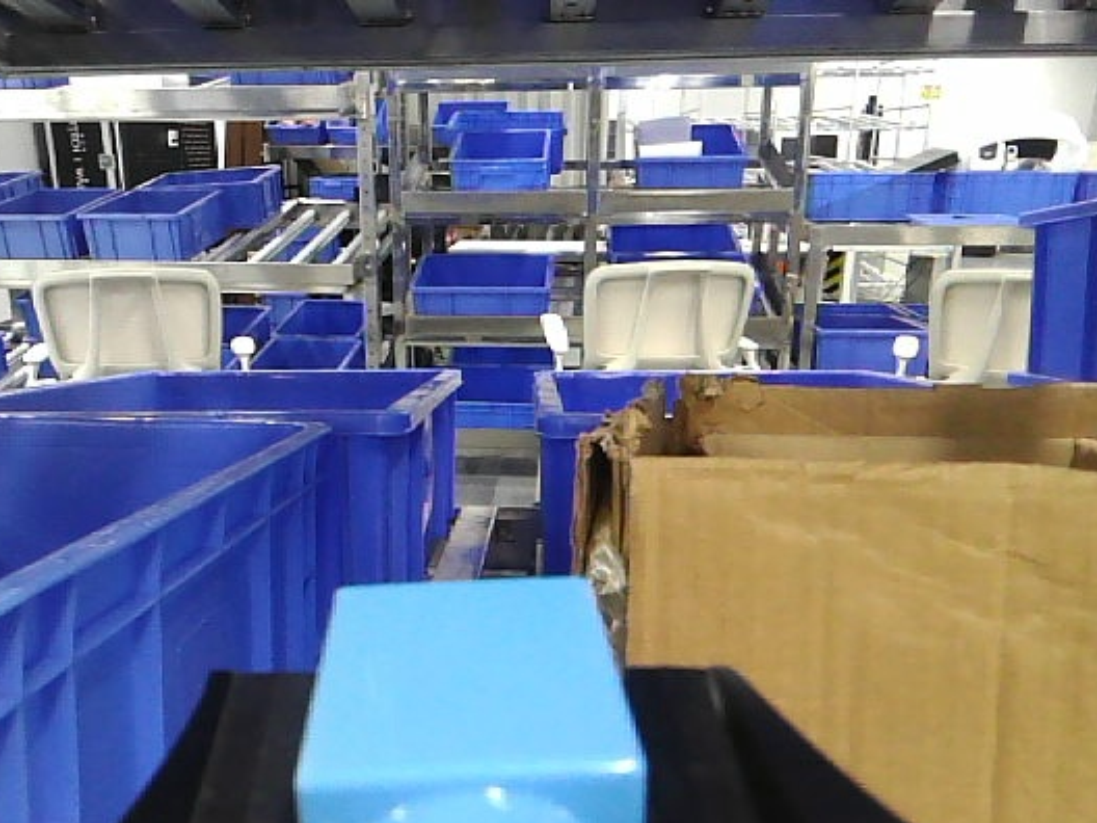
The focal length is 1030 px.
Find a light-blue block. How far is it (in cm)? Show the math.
Location: (474, 774)
Edge pixels: (298, 787), (645, 787)
Apparent size = 645 - 298 = 347 px
Real size ≈ 2.8 cm
Depth = focal length · real size / apparent size = 1030 · 2.8 / 347 = 8.3 cm
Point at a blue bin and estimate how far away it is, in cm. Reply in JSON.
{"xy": [32, 591], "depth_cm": 25.4}
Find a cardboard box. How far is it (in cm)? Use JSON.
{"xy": [908, 560], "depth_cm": 29.8}
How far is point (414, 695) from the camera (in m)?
0.094
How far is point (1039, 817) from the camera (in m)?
0.300
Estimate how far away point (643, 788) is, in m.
0.085
